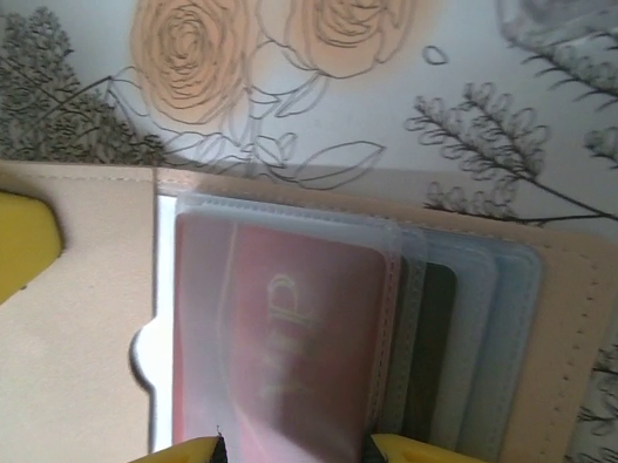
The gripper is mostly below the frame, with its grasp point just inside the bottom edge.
To reach the tan-peach folding card holder seen at (52, 375), the hand has to go left.
The forward distance from the fingertips along the gripper's pointing direction to the tan-peach folding card holder seen at (52, 375) is 42 millimetres.
